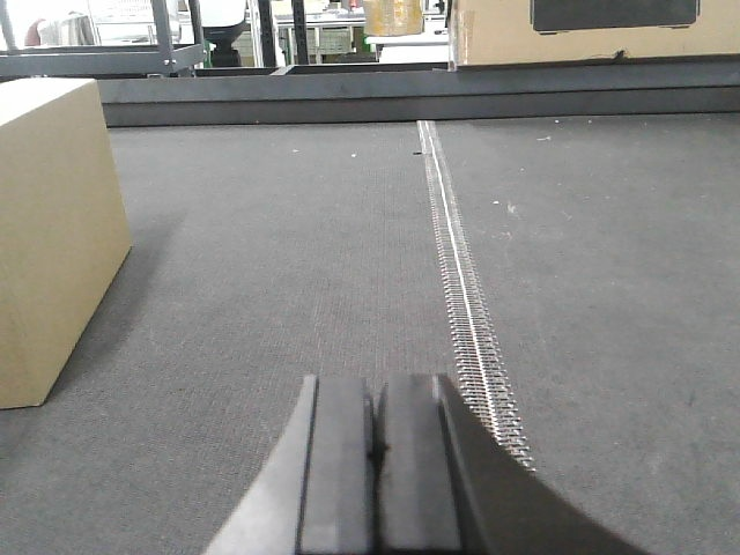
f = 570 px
Given the point at (522, 327) and the point at (690, 22), the farther one from the lens is the point at (690, 22).
distance from the point at (579, 65) to the point at (621, 457) is roughly seventy-one centimetres
Comparing how far the point at (670, 100) and the point at (19, 347) are from the camera, the nearer is the point at (19, 347).
